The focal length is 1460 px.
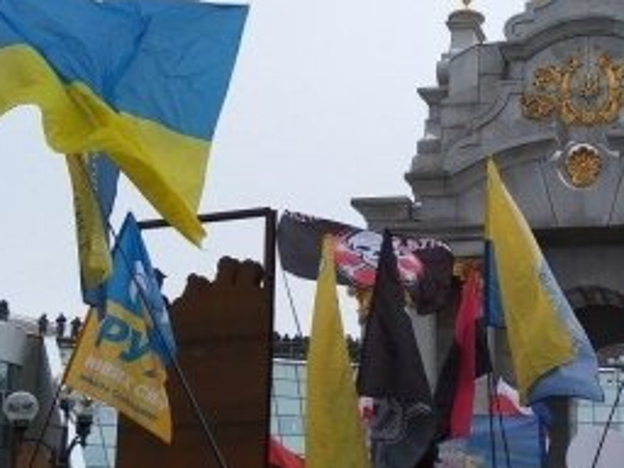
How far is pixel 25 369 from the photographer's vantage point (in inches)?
1998

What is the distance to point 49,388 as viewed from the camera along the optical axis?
1931 inches

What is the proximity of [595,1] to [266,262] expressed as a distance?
14493 millimetres

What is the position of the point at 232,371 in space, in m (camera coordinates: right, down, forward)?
(-0.72, 1.26, 13.53)

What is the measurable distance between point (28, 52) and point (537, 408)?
24.9 ft

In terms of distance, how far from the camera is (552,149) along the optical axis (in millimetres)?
24601

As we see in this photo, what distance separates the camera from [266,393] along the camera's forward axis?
1298 cm

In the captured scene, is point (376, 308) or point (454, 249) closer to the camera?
point (376, 308)

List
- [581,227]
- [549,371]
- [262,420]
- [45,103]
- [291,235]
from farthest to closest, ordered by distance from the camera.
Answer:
[581,227] → [291,235] → [262,420] → [549,371] → [45,103]

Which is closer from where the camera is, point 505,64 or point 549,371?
point 549,371

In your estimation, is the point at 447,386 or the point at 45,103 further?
the point at 447,386

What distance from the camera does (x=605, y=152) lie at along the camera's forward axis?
2425 centimetres

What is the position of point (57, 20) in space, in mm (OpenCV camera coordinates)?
(-1288, -1086, 7785)

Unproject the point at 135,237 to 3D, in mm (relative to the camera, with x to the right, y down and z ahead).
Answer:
(-1422, 35, 12201)

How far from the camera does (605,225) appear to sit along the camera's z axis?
23974 millimetres

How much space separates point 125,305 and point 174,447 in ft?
6.46

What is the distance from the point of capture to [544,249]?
81.0ft

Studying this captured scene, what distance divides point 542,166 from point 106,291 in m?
14.3

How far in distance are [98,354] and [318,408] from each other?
2626 millimetres

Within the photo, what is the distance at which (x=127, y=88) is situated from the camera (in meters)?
8.01

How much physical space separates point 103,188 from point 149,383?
134 inches

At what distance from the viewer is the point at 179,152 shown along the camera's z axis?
8019 mm

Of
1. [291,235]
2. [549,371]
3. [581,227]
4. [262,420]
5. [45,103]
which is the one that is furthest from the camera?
[581,227]
